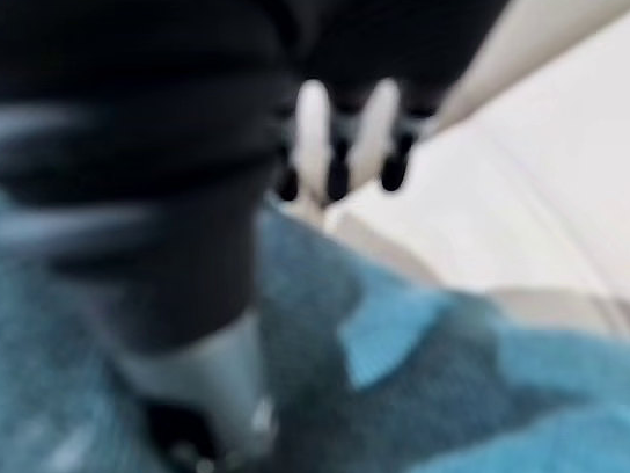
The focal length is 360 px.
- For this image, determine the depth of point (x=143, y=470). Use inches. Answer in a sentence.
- The camera is 3.0 inches from point (x=143, y=470).
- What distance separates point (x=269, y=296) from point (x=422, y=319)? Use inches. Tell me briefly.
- Estimated: 1.8 inches.
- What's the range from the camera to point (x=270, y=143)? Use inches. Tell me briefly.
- Around 2.4 inches.
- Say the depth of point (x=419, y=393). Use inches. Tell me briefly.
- Around 3.9 inches.
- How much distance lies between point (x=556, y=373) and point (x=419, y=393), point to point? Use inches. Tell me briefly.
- Looks like 1.7 inches.
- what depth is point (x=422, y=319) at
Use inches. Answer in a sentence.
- The depth is 4.3 inches.
